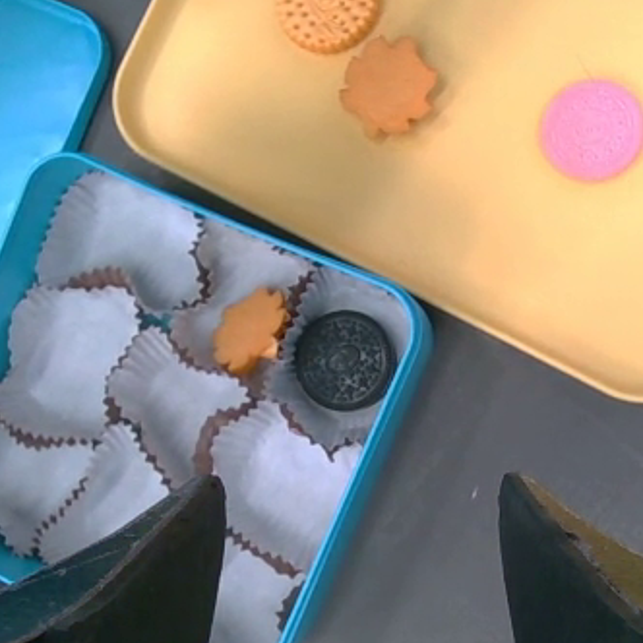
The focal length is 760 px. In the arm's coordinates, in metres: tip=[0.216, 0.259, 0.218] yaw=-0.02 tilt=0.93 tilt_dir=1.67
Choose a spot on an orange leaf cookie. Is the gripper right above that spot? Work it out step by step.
Orange leaf cookie: at (390, 82)
Where the gripper would land: (433, 454)
Offset right in the image ≈ -0.018 m
Offset up in the image ≈ 0.165 m
Image right, in the arm's axes = (cos(yaw), sin(yaw)) = (cos(-0.02), sin(-0.02)) = (1.000, -0.020)
Image up, in the arm's axes = (-sin(yaw), cos(yaw)) = (0.020, 1.000)
Move = offset right × image right + offset up × image up = -0.018 × (1.000, -0.020) + 0.165 × (0.020, 1.000) = (-0.015, 0.165) m
Goal = tip + move = (0.216, 0.259) + (-0.015, 0.165) = (0.201, 0.424) m
Distance to move = √((-0.015)² + 0.165²) = 0.166 m
Lined up (within 0.02 m)? 0.166 ≥ 0.02, so no
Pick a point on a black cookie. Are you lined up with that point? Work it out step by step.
Black cookie: at (343, 357)
Where the gripper would land: (433, 454)
Offset right in the image ≈ -0.040 m
Offset up in the image ≈ 0.043 m
Image right, in the arm's axes = (cos(yaw), sin(yaw)) = (cos(-0.02), sin(-0.02)) = (1.000, -0.020)
Image up, in the arm's axes = (-sin(yaw), cos(yaw)) = (0.020, 1.000)
Move = offset right × image right + offset up × image up = -0.040 × (1.000, -0.020) + 0.043 × (0.020, 1.000) = (-0.039, 0.044) m
Goal = tip + move = (0.216, 0.259) + (-0.039, 0.044) = (0.177, 0.303) m
Distance to move = √((-0.039)² + 0.044²) = 0.059 m
Lined up (within 0.02 m)? 0.059 ≥ 0.02, so no
